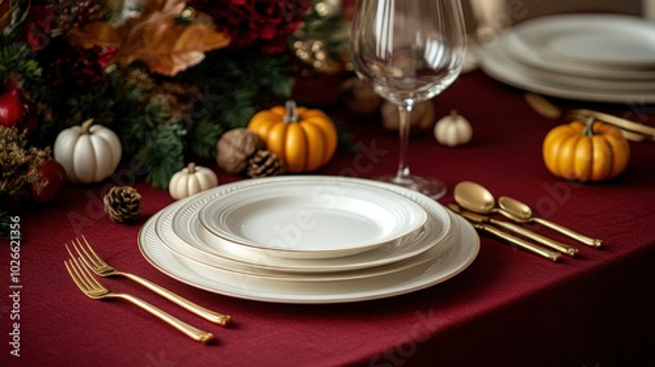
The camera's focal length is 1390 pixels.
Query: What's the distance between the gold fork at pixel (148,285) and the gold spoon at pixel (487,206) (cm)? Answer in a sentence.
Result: In the real scene, the gold fork at pixel (148,285) and the gold spoon at pixel (487,206) are separated by 37 cm, point to point.
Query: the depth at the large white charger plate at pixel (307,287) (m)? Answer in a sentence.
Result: The estimated depth of the large white charger plate at pixel (307,287) from the camera is 1.18 m.
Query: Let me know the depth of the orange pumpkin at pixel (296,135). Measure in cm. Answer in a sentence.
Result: The orange pumpkin at pixel (296,135) sits 150 cm from the camera.
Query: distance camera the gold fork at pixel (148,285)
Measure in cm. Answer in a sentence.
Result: From the lens, the gold fork at pixel (148,285) is about 121 cm away.
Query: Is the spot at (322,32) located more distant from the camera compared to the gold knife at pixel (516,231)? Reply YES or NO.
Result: YES.
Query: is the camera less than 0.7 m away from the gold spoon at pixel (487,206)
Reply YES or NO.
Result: NO.
